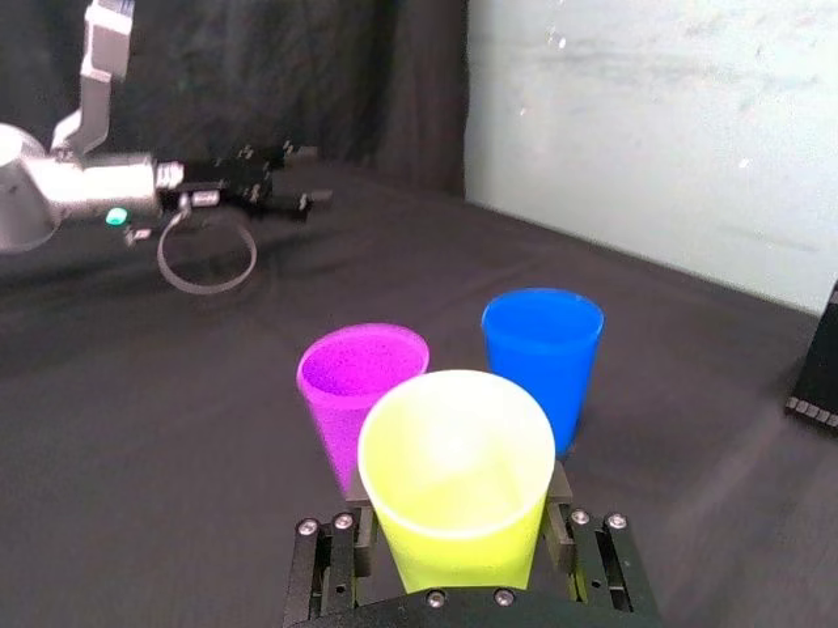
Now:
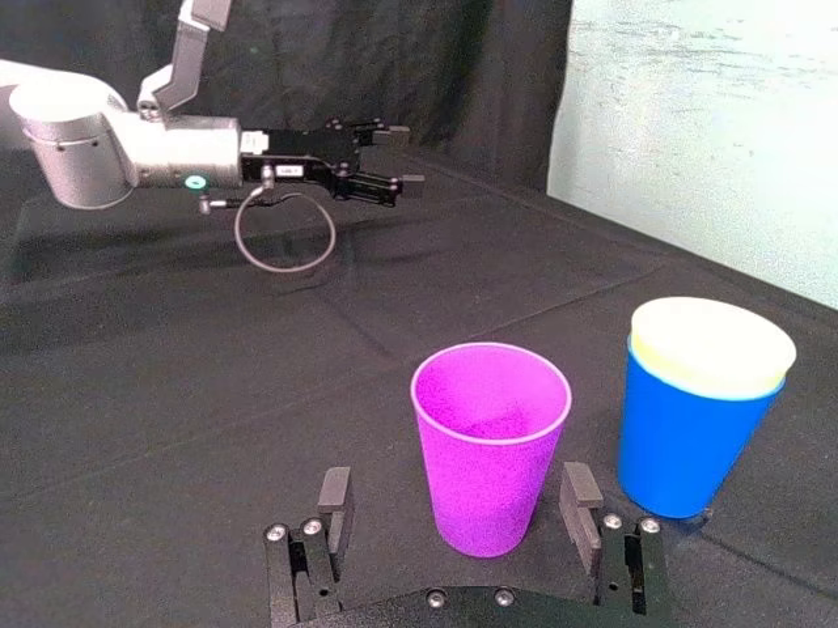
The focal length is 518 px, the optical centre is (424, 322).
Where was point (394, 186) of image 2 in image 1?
[303, 205]
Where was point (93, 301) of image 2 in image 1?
[27, 337]
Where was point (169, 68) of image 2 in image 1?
[78, 114]
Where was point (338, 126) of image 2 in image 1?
[249, 153]
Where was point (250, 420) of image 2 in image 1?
[181, 425]
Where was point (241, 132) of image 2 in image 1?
[157, 166]
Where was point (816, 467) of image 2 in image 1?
[661, 407]
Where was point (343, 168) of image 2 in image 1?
[255, 192]
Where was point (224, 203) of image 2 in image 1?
[148, 233]
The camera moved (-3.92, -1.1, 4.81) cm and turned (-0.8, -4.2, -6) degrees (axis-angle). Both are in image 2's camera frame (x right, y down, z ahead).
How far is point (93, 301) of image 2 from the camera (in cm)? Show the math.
Same point in image 1: (27, 337)
Lens distortion: small
With the camera's turn undone = (27, 337) rotated by (0.8, 4.2, 6) degrees = (85, 292)
Disparity in y = 292 - 301 = -9 px, too small to triangulate
Depth by eye ≈ 43.5 cm
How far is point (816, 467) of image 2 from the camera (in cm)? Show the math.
Same point in image 1: (661, 407)
Lens distortion: small
With the camera's turn undone = (661, 407) rotated by (0.8, 4.2, 6) degrees = (697, 430)
Disparity in x = 697 - 816 = -119 px
Pixels from centre = 697 - 424 = 273 px
Depth = (focal length × move right - pixels from centre × move ahead) / disparity = (518 × (-3.92) - 273 × 4.81) / (-119) = (-2030.56 - 1313.13) / (-119) = -3343.69 / (-119) = 28.1 cm
